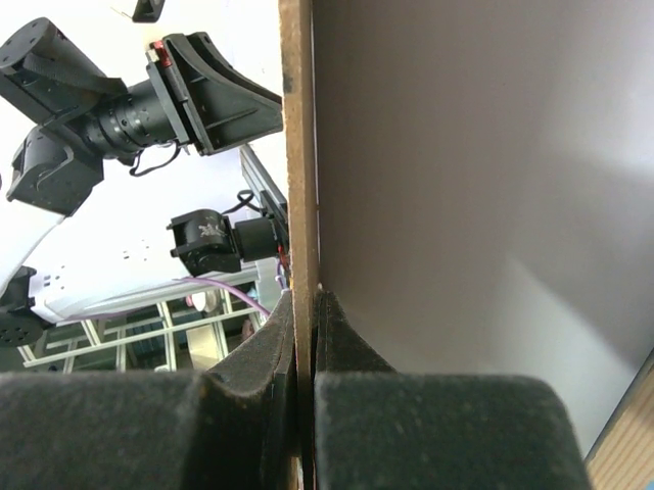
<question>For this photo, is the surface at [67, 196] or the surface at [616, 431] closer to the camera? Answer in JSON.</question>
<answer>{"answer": "surface at [616, 431]"}</answer>
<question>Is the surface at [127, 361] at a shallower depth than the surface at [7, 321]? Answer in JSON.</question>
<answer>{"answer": false}</answer>
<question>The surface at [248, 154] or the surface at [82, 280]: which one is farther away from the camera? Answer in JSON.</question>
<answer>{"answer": "surface at [248, 154]"}</answer>
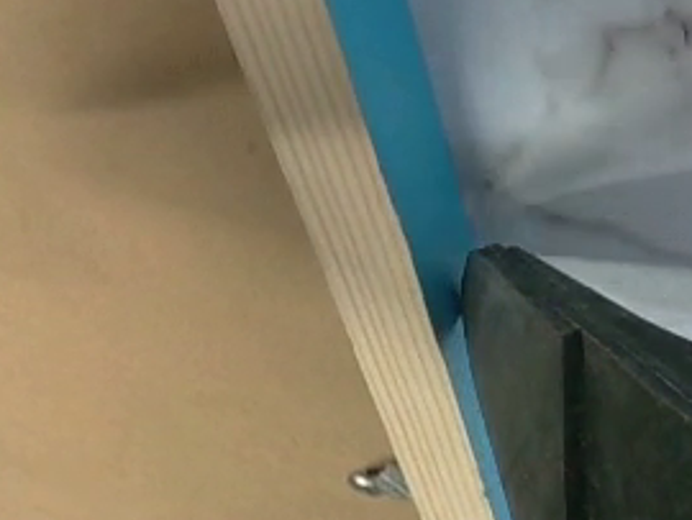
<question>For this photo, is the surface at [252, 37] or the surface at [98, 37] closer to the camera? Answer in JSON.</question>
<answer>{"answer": "surface at [252, 37]"}</answer>
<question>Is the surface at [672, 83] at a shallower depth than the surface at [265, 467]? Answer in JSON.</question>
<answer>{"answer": true}</answer>
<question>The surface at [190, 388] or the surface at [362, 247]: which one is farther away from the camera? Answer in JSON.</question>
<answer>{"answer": "surface at [190, 388]"}</answer>
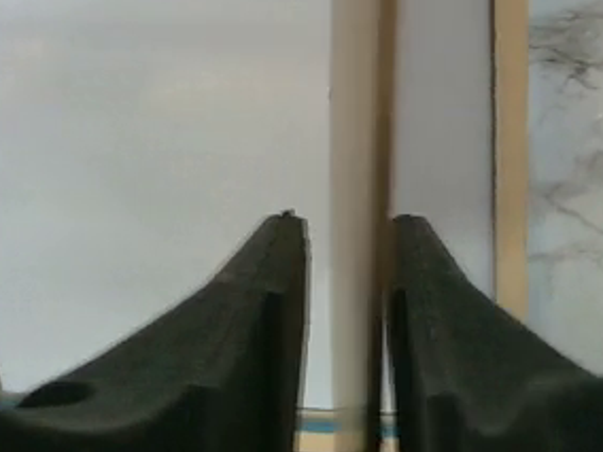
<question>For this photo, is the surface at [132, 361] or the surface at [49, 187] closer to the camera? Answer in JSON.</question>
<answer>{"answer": "surface at [132, 361]"}</answer>
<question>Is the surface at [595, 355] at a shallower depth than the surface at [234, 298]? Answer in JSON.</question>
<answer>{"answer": false}</answer>
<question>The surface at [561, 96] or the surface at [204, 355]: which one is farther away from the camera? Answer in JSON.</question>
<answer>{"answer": "surface at [561, 96]"}</answer>
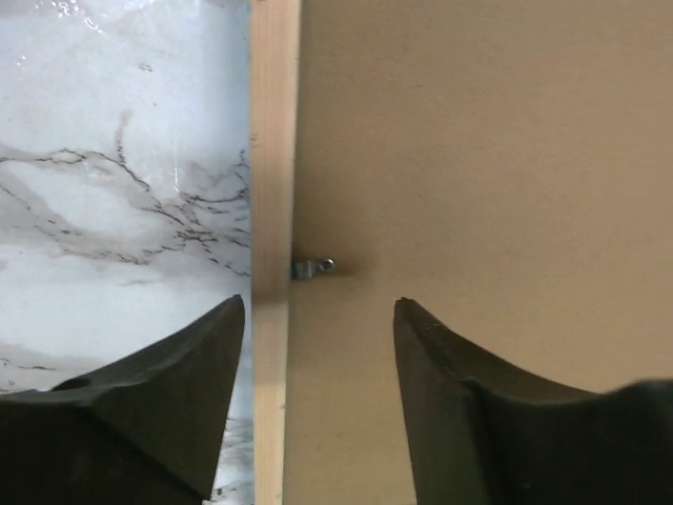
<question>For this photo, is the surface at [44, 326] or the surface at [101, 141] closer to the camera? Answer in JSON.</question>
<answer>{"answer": "surface at [101, 141]"}</answer>
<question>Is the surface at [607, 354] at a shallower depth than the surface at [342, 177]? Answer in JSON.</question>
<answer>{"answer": false}</answer>
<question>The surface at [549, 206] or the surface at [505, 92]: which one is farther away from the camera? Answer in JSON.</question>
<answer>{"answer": "surface at [549, 206]"}</answer>
